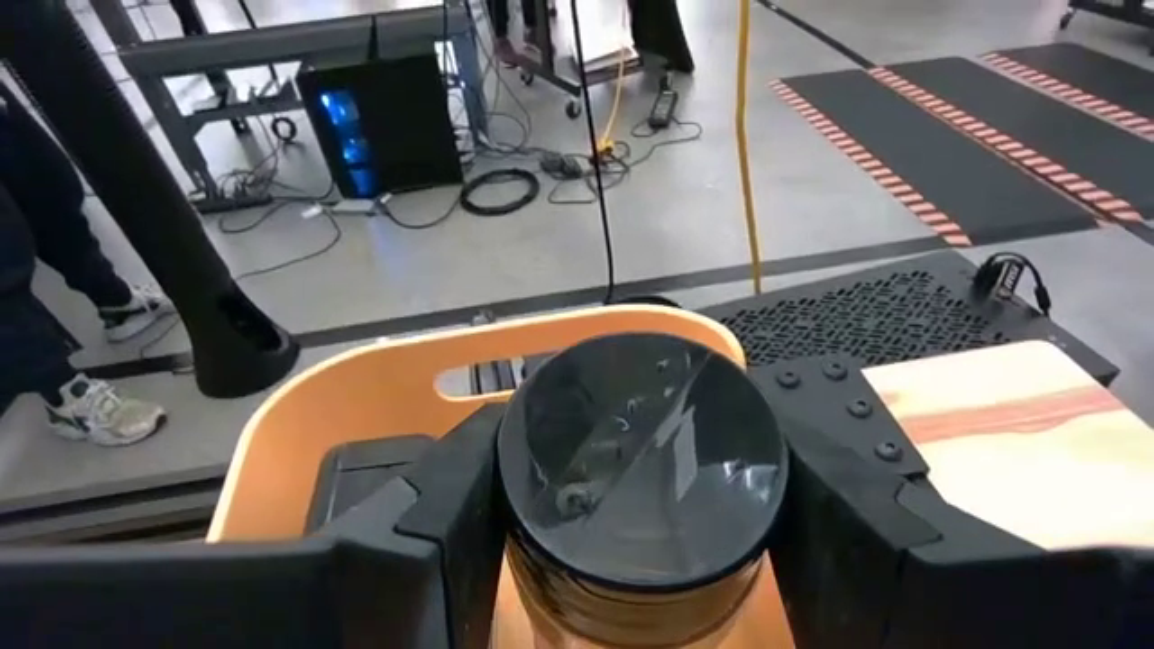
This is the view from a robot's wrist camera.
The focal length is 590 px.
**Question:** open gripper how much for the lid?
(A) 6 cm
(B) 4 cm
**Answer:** (B) 4 cm

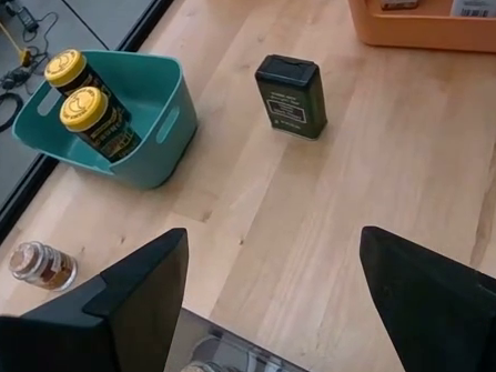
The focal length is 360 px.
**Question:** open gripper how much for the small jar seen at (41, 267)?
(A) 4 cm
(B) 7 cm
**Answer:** (A) 4 cm

